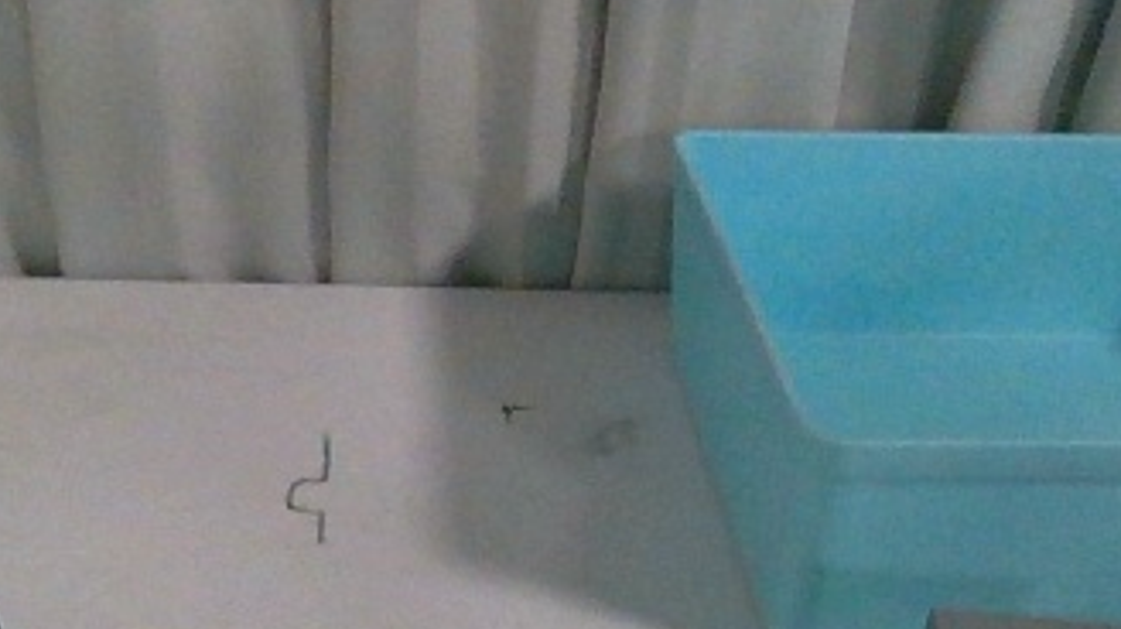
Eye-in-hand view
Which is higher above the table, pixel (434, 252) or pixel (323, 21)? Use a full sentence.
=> Of pixel (434, 252) and pixel (323, 21), pixel (323, 21) is higher.
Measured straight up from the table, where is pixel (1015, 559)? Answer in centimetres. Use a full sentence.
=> Measured up from the table, pixel (1015, 559) is at 5.6 cm.
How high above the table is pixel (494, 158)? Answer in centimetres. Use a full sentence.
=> Measured up from the table, pixel (494, 158) is at 7.0 cm.
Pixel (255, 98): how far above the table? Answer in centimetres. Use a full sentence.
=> Measured up from the table, pixel (255, 98) is at 10.1 cm.
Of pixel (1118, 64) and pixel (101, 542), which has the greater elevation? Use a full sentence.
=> Of pixel (1118, 64) and pixel (101, 542), pixel (1118, 64) is higher.
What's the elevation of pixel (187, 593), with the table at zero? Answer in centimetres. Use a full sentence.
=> Relative to the table, the height of pixel (187, 593) is 0.0 cm.
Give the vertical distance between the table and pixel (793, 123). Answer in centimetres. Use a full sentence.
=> Pixel (793, 123) is 9.5 cm above the table.
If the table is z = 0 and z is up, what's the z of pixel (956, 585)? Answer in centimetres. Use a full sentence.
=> Measured up from the table, pixel (956, 585) is at 4.4 cm.
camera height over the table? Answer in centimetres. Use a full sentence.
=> The lens's height over the table is 33.4 cm.
